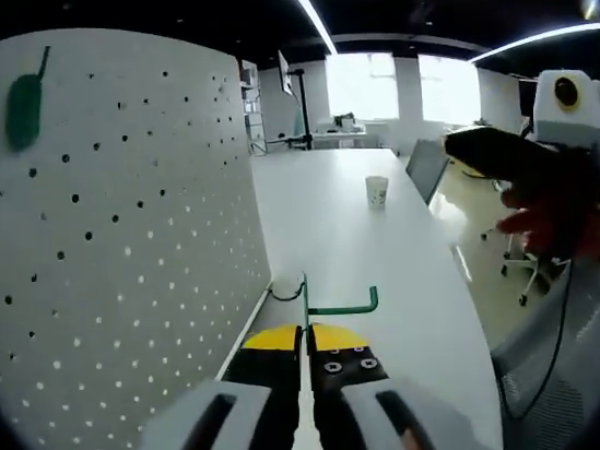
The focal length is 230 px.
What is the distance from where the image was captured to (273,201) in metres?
0.808

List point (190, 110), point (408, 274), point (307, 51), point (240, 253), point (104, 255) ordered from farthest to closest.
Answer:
1. point (307, 51)
2. point (408, 274)
3. point (240, 253)
4. point (190, 110)
5. point (104, 255)

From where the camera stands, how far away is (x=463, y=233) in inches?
72.09

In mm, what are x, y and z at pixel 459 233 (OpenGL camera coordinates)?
(1534, -93, -1843)

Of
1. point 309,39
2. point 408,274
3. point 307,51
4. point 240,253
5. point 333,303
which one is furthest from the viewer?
point 307,51

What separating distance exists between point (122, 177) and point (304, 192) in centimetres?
75.4

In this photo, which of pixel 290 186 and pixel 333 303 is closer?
pixel 333 303

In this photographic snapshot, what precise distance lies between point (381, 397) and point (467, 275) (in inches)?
70.50

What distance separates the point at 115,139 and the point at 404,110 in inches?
224.51

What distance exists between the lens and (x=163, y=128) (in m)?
0.158

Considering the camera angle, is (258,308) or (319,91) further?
(319,91)

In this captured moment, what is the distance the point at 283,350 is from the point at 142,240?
0.139 meters

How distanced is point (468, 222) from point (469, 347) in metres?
2.359

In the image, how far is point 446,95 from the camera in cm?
398.9

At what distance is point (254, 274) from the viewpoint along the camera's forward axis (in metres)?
0.345

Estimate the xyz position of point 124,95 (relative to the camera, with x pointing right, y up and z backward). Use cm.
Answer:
(-12.8, 9.2, -11.1)

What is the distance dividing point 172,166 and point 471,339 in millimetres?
417

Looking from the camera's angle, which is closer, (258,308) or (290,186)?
(258,308)

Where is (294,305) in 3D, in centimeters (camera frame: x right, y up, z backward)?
(-0.9, -13.0, -36.0)

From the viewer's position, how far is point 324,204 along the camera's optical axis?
72.7 cm

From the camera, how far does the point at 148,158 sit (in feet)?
0.486

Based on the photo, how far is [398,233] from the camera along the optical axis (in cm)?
52.1

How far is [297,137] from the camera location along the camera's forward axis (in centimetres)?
192.0
